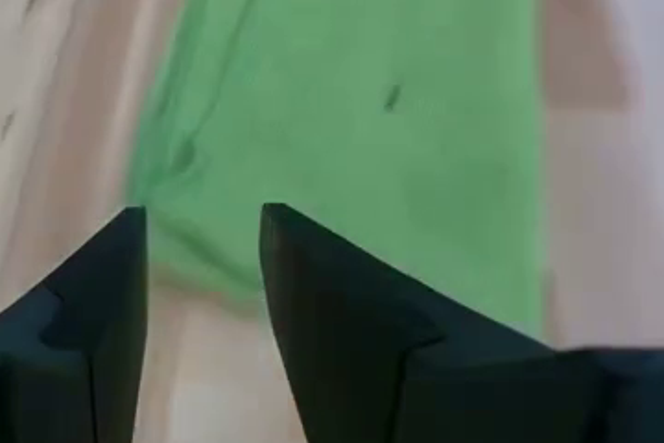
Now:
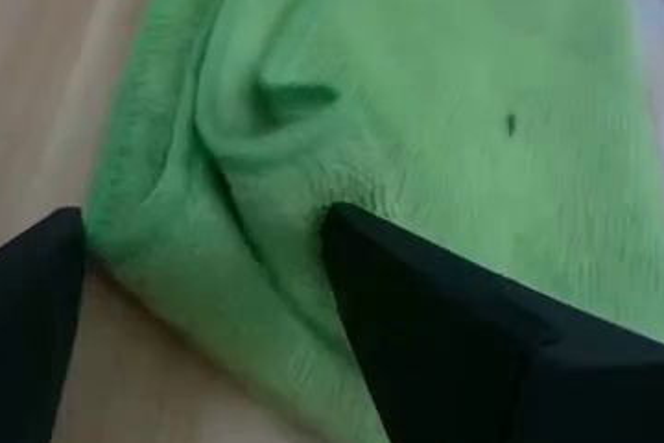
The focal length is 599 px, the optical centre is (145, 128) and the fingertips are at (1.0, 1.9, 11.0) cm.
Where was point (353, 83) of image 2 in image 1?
[255, 121]
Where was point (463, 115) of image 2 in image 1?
[350, 105]
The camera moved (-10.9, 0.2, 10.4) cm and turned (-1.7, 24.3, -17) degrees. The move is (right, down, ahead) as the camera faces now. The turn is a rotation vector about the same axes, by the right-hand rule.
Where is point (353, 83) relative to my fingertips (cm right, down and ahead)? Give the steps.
In image 1: (255, 121)
Lens distortion: small
Corrected for the turn = (255, 121) rotated by (1.7, -24.3, 17) degrees = (1, 98)
Disparity in x = 1 − 353 = -352 px
Pixels from centre = 1 − 145 = -144 px
Depth = (focal length × move right − pixels from centre × move ahead) ÷ disparity = (599 × (-10.9) − (-144) × 10.4) ÷ (-352) = (-6529.1 − (-1497.6)) ÷ (-352) = -5031.5 ÷ (-352) = 14.3 cm
Right of the camera = (x − centre x) × depth ÷ focal length = (353 − 145) × 14.3 ÷ 599 = 5.0 cm
Down from the camera = (y − centre y) × depth ÷ focal length = (83 − 128) × 14.3 ÷ 599 = -1.1 cm
Offset = (right, down, depth) − fingertips = (5.0, -1.1, 14.3) − (1.0, 1.9, 11.0) = (4.0, -3.0, 3.3) cm
Between the fingers? no
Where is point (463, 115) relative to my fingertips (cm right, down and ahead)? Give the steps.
In image 1: (350, 105)
Lens distortion: small
Corrected for the turn = (350, 105) rotated by (1.7, -24.3, 17) degrees = (92, 110)
Disparity in x = 92 − 463 = -371 px
Pixels from centre = 92 − 145 = -53 px
Depth = (focal length × move right − pixels from centre × move ahead) ÷ disparity = (599 × (-10.9) − (-53) × 10.4) ÷ (-371) = (-6529.1 − (-551.2)) ÷ (-371) = -5977.9 ÷ (-371) = 16.1 cm
Right of the camera = (x − centre x) × depth ÷ focal length = (463 − 145) × 16.1 ÷ 599 = 8.5 cm
Down from the camera = (y − centre y) × depth ÷ focal length = (115 − 128) × 16.1 ÷ 599 = -0.3 cm
Offset = (right, down, depth) − fingertips = (8.5, -0.3, 16.1) − (1.0, 1.9, 11.0) = (7.5, -2.2, 5.1) cm
Between the fingers? no
